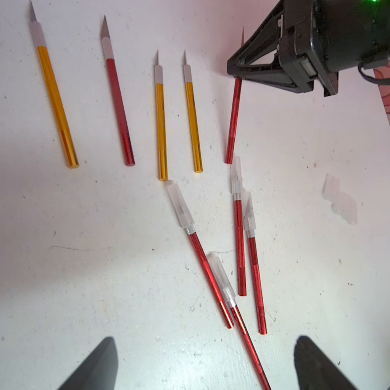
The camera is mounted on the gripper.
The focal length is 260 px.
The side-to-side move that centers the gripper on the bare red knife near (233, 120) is 3.3 centimetres right.
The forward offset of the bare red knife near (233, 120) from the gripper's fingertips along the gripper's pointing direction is 24.8 centimetres.
